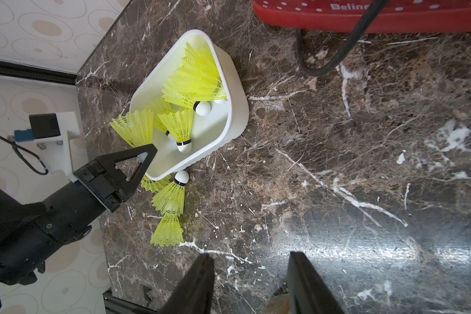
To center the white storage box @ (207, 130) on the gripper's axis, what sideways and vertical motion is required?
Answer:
3.3 in to the left, 2.1 in down
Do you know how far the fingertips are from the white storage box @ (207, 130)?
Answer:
11.8 in
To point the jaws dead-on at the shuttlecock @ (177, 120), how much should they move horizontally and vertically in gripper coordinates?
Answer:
5.3 in to the left, 1.3 in down
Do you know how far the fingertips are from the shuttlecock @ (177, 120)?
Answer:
12.1 in
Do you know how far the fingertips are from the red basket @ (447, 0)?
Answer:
8.9 in
